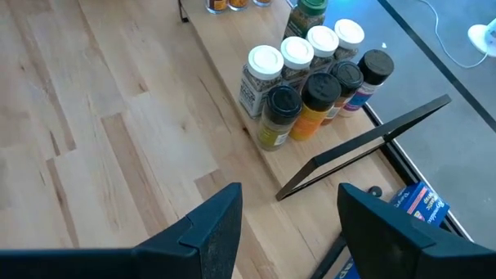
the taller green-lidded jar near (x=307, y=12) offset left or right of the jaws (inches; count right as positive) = 1.9
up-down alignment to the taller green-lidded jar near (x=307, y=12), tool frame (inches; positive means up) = 4.2
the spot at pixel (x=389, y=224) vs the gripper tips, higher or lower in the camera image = lower
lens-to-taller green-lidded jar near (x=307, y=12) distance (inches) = 15.2
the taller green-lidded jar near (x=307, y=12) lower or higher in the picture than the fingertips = higher
